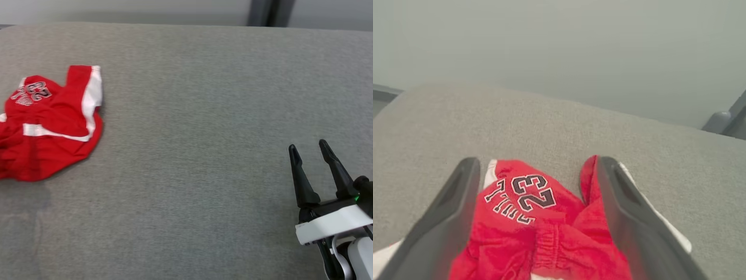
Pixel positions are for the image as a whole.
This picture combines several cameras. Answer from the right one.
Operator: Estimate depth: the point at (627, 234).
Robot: 7.7 centimetres
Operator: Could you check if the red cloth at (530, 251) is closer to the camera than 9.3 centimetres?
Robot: Nope
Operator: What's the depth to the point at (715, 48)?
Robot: 57.7 centimetres
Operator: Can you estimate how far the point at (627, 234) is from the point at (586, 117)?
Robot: 31.4 centimetres
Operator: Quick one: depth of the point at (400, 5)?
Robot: 57.6 centimetres
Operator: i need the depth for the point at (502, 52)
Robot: 62.6 centimetres
